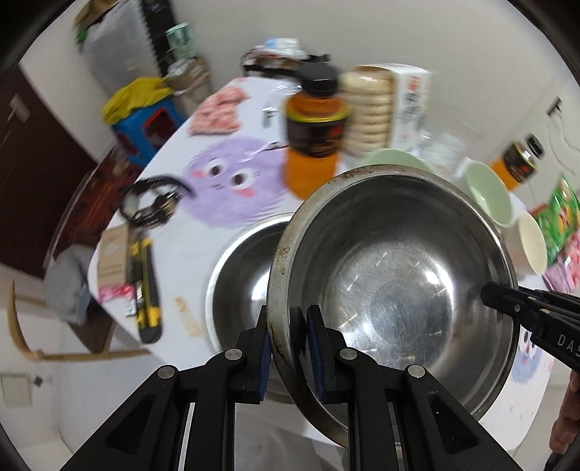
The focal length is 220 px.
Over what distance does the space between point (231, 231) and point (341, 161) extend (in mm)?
185

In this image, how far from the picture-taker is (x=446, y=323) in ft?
0.466

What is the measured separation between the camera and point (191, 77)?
823 millimetres

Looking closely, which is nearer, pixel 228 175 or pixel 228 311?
pixel 228 311

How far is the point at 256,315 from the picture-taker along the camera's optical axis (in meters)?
0.242

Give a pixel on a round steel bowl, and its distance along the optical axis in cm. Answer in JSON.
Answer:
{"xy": [395, 283], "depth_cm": 15.4}

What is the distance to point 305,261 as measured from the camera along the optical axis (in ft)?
0.401

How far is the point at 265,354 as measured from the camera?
3.37 inches

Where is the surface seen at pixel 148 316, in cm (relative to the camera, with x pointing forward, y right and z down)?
(22.4, -17.5, 7.6)

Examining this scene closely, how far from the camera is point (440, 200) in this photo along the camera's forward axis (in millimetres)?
134

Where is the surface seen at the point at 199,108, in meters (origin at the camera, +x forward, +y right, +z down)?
(0.319, -0.169, -0.268)

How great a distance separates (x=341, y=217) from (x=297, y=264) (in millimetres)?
45

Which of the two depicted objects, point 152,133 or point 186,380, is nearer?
point 186,380

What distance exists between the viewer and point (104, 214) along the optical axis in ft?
3.497

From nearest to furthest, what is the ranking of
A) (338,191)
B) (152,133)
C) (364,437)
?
(364,437)
(338,191)
(152,133)

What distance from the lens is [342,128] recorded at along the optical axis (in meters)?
0.171

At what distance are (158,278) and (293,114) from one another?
0.817 feet

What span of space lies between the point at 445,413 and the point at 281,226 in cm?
20.1
